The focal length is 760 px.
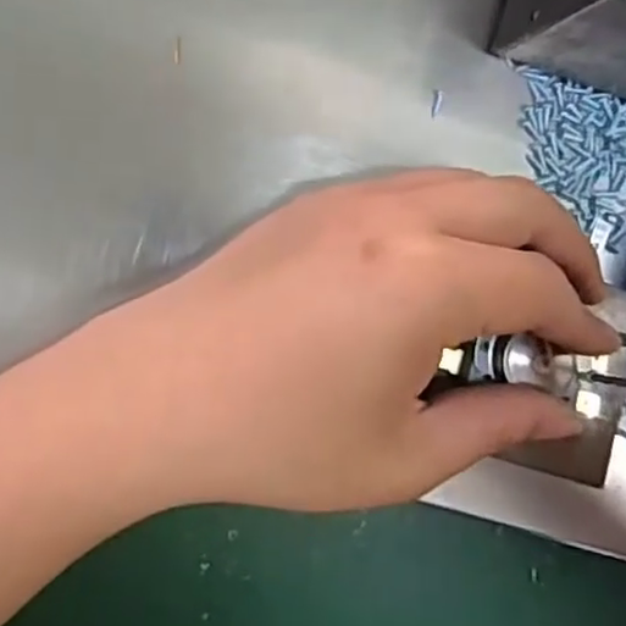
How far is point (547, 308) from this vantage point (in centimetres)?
20.8

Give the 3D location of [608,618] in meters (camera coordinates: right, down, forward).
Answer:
(0.122, 0.123, 0.348)

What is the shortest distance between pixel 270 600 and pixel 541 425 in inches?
7.07

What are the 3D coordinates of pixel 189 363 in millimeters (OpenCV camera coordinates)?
(-31, 11, 196)

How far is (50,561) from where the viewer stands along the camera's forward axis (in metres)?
0.204

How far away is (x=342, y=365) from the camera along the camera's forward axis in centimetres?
18.9

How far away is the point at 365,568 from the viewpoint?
0.369m

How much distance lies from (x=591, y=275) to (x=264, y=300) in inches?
4.06

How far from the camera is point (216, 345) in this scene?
197 mm

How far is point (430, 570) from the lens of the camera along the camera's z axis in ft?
1.204

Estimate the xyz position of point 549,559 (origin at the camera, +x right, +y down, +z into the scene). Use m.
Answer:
(0.103, 0.103, 0.359)

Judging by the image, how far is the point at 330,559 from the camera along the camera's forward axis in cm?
36.8

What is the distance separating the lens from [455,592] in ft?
1.196

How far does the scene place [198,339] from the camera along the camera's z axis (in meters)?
0.199
